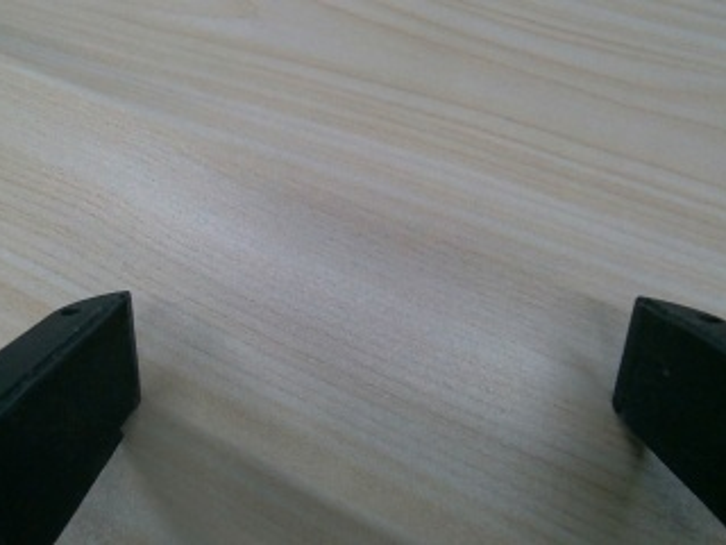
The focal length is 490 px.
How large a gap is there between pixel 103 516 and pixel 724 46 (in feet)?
0.64

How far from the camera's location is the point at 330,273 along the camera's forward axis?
112 mm

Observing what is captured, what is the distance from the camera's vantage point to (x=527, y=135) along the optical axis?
0.434 feet

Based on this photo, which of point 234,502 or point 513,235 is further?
point 513,235

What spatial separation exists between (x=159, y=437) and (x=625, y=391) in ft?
0.29

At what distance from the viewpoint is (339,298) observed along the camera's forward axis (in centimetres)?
11.0

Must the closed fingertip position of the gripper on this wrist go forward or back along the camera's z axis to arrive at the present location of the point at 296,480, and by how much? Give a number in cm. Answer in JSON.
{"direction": "back", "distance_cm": 1.9}

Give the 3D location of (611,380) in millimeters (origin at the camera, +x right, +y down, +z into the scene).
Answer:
(51, 22, 106)

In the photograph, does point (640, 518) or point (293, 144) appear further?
point (293, 144)

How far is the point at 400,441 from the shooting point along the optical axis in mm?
98

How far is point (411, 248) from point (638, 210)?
0.06 m

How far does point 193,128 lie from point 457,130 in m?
0.07

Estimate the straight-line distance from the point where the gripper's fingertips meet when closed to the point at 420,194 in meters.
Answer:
0.03

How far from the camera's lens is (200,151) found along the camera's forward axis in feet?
0.41

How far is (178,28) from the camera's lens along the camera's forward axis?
143 mm

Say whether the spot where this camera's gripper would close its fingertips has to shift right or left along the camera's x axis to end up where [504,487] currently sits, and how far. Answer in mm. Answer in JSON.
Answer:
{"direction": "right", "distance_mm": 27}

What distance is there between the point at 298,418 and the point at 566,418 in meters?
0.05

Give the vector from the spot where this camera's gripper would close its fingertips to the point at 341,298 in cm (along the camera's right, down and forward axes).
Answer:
(-0.5, -0.1, -0.3)

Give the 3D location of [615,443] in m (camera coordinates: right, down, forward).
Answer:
(0.047, 0.032, 0.095)

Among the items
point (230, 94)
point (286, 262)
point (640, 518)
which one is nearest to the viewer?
point (640, 518)

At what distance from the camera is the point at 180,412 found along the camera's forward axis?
0.319 ft

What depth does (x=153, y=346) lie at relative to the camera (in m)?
0.10

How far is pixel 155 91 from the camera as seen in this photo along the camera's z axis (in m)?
0.13

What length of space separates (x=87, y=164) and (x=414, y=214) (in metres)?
0.08

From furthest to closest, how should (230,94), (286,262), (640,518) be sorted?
(230,94) → (286,262) → (640,518)

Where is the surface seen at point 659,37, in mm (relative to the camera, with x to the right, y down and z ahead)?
(87, -69, 151)

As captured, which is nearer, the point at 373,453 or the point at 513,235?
the point at 373,453
